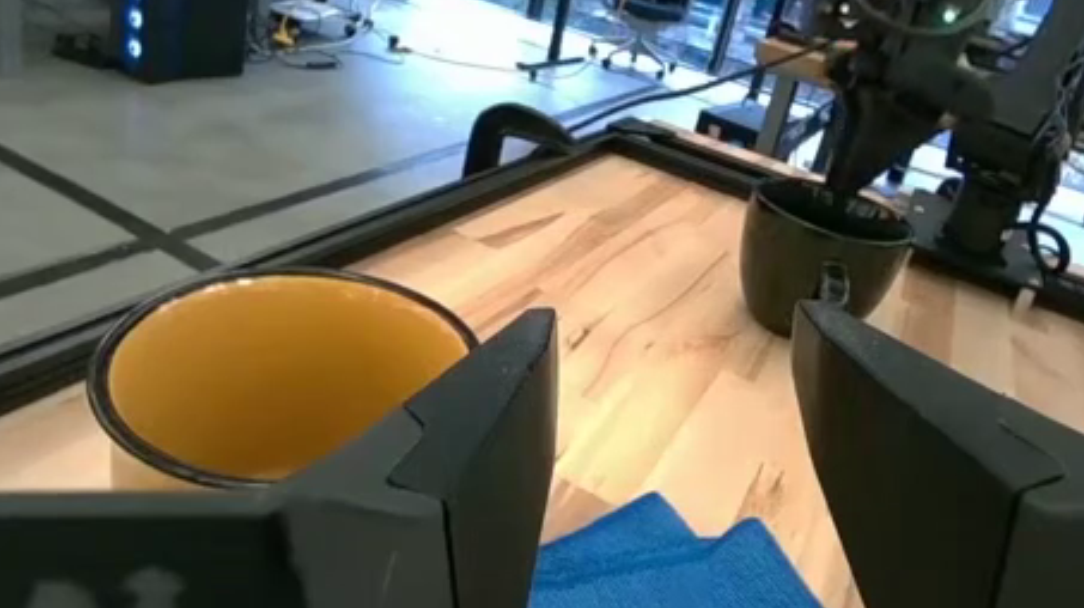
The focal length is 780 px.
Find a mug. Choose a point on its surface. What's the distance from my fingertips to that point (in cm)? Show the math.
Where the fingertips would meet: at (673, 340), depth ≈ 11.0 cm
Mug: at (262, 362), depth ≈ 27.5 cm
Forward = object depth − fingertip depth = 27.5 − 11.0 = 16.5 cm
Right of the fingertips ≈ -13.1 cm
Down from the fingertips ≈ 3.7 cm
Total distance = √(forward² + right² + down²) = √(16.5² + (-13.1)² + 3.7²) = 21.4 cm
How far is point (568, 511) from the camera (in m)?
0.337
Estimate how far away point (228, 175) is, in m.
2.537
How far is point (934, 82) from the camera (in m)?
0.475
